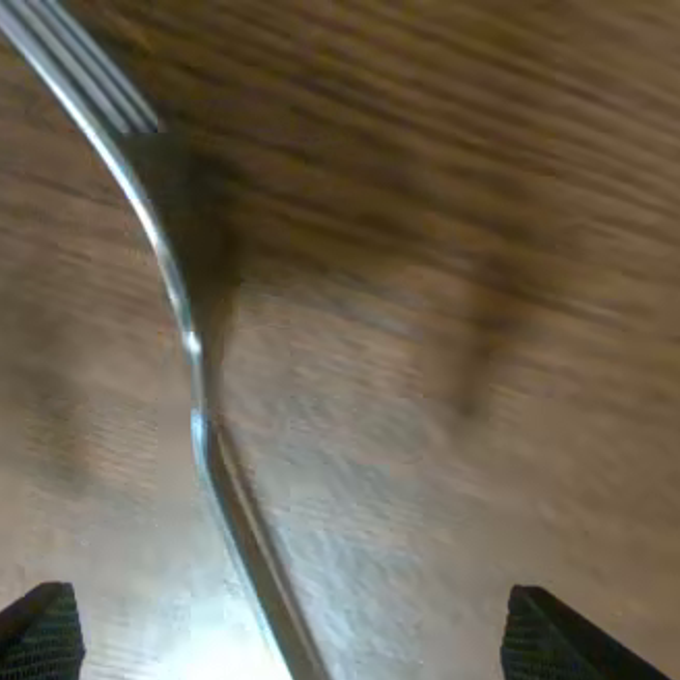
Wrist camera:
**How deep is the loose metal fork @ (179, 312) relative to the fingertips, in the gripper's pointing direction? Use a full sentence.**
Measured along the approach axis, the fingertips are short of the loose metal fork @ (179, 312) by 0.029 m.

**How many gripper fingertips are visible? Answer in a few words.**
Two fingertips

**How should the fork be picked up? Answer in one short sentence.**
Grip it firmly by the handle, keeping clear of the tines.

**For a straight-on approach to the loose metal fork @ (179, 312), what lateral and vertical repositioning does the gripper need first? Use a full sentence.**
Lining up the fingers on the loose metal fork @ (179, 312) means moving them 0.017 m to the left and 0.035 m up.

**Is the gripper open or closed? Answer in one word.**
Open

